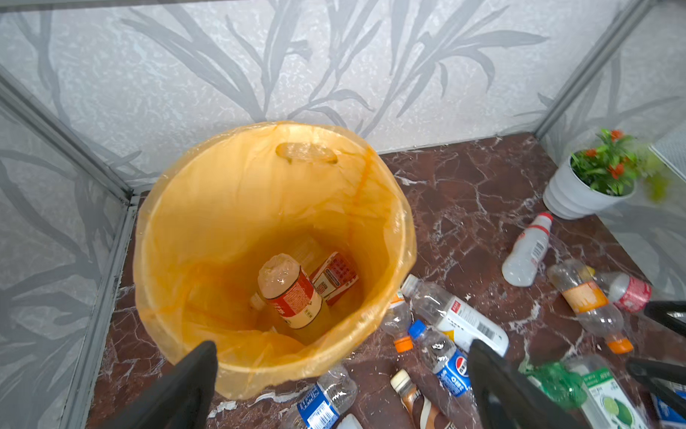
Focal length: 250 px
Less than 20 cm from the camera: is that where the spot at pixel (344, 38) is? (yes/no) No
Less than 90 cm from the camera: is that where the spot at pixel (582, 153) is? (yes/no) Yes
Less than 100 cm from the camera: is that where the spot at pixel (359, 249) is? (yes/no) Yes
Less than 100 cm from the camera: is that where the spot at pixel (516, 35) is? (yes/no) Yes
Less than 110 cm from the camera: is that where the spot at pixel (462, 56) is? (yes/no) Yes
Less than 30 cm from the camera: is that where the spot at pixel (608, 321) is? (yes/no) No
